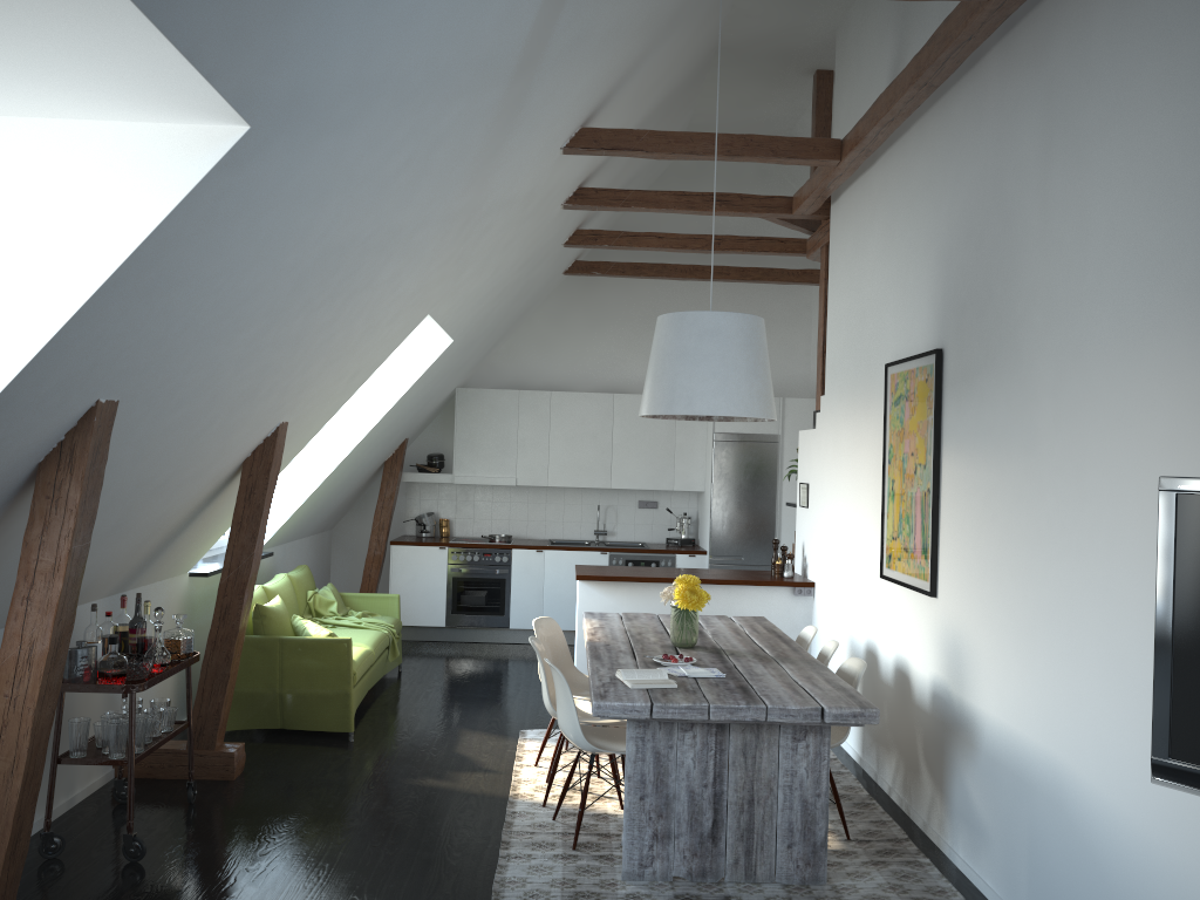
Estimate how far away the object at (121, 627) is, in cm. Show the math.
Endpoints: (124, 594), (124, 654)
Real size ≈ 28.4 cm
Size in pixels = 654 - 594 = 60 px
Focal length ≈ 1040 px
Distance from the camera = focal length * real size / size in pixels = 1040 * 28.4 / 60 = 492.3 cm
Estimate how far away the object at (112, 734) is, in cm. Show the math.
Endpoints: (114, 712), (112, 758)
Real size ≈ 19.5 cm
Size in pixels = sqrt((114 - 112)^2 + (758 - 712)^2) = 46 px
Distance from the camera = focal length * real size / size in pixels = 1040 * 19.5 / 46 = 440.9 cm
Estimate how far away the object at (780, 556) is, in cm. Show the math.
Endpoints: (778, 539), (775, 579)
Real size ≈ 29.7 cm
Size in pixels = sqrt((778 - 775)^2 + (579 - 539)^2) = 40 px
Distance from the camera = focal length * real size / size in pixels = 1040 * 29.7 / 40 = 772.2 cm
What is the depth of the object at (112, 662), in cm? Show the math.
Endpoints: (114, 635), (112, 684)
Real size ≈ 20.6 cm
Size in pixels = sqrt((114 - 112)^2 + (684 - 635)^2) = 49 px
Distance from the camera = focal length * real size / size in pixels = 1040 * 20.6 / 49 = 437.2 cm
